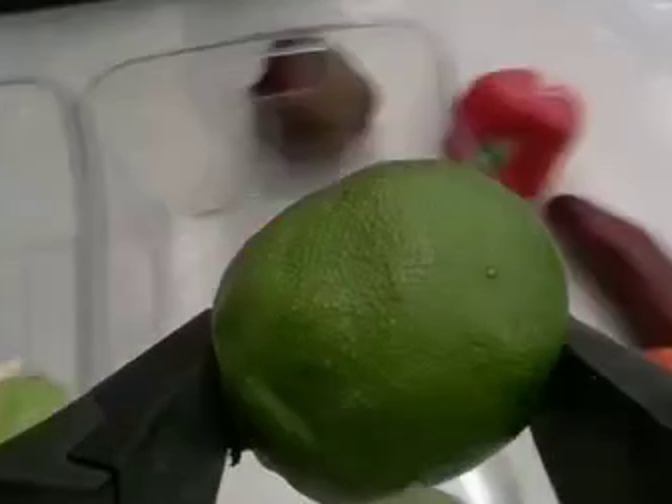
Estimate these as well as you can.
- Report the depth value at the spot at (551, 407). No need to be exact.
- 4 in
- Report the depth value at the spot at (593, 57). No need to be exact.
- 19 in
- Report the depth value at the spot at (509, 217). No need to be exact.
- 4 in
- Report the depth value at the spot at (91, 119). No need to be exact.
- 17 in
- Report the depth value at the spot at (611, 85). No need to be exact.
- 18 in
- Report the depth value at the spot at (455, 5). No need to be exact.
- 20 in
